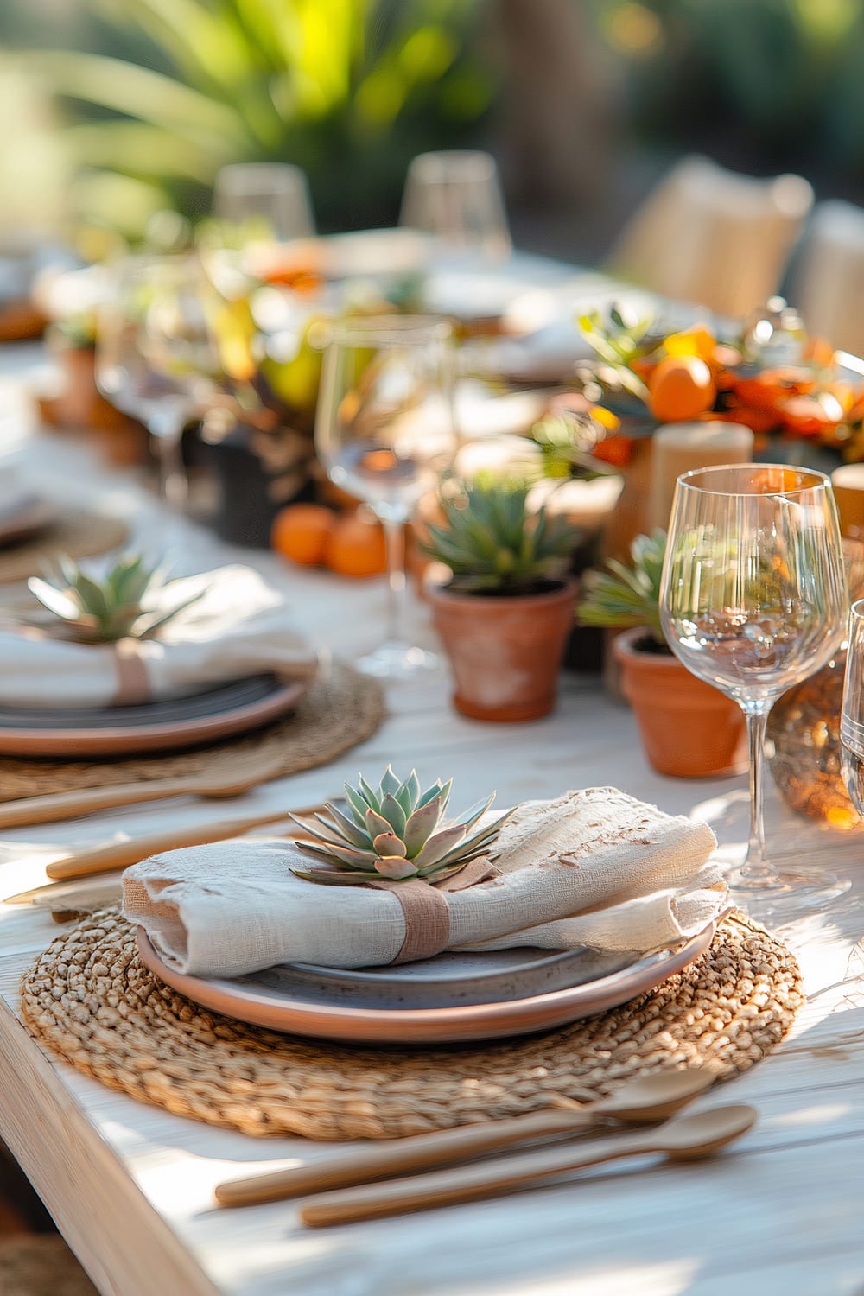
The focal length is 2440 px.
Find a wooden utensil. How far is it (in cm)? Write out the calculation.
Pixel: (472, 1138)
Edges: (219, 1200), (713, 1080)
Span in pixels = √((713 - 219)² + (1200 - 1080)²) = 508 px
Physical span ≈ 21.7 cm
Distance from the camera = focal length × physical span / span in pixels = 2440 × 21.7 / 508 = 104.2 cm
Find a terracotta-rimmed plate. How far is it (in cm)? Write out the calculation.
Pixel: (417, 1024)
Edges: (165, 981), (708, 943)
Span in pixels = √((708 - 165)² + (981 - 943)²) = 544 px
Physical span ≈ 24.7 cm
Distance from the camera = focal length × physical span / span in pixels = 2440 × 24.7 / 544 = 110.8 cm
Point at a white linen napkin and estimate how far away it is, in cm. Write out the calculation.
Pixel: (527, 902)
Edges: (129, 918), (719, 871)
Span in pixels = √((719 - 129)² + (918 - 871)²) = 592 px
Physical span ≈ 28.3 cm
Distance from the camera = focal length × physical span / span in pixels = 2440 × 28.3 / 592 = 116.6 cm
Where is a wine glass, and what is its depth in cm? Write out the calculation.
Pixel: (757, 608)
Edges: (745, 464), (768, 899)
Span in pixels = √((768 - 745)² + (899 - 464)²) = 436 px
Physical span ≈ 22.1 cm
Distance from the camera = focal length × physical span / span in pixels = 2440 × 22.1 / 436 = 123.7 cm
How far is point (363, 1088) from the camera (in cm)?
109.1
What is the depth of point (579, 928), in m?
1.15
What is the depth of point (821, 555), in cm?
123.0
